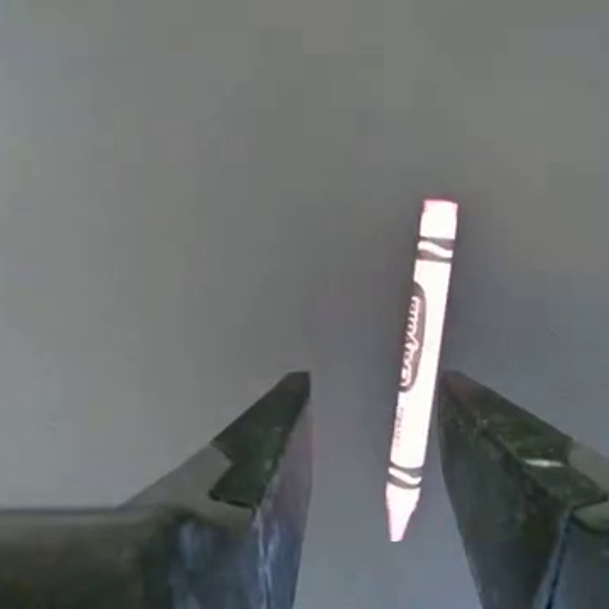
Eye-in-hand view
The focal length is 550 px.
- you're the gripper. is the pink crayon located at [413, 362] less than 20mm from your fingertips? True or false?
- False.
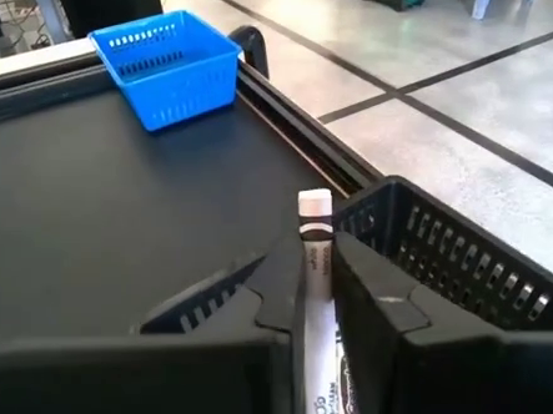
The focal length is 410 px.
- you're the gripper. is the black bin located at [468, 264] less than 200mm from your fingertips? True or false?
- True.
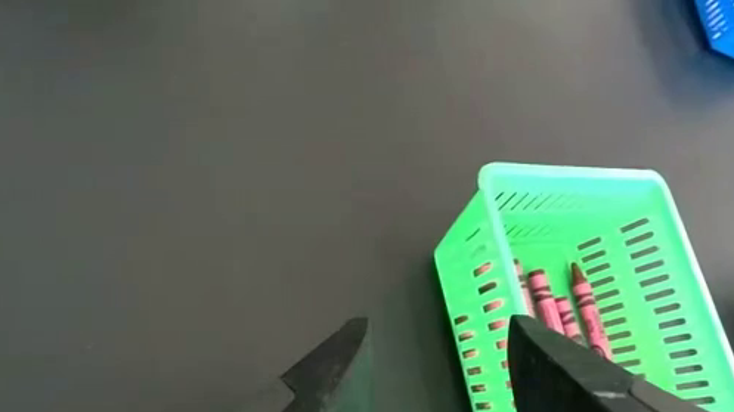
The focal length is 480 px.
- you're the gripper. is the green bin located at [694, 368] less than 100mm from your fingertips? True or false?
- False.
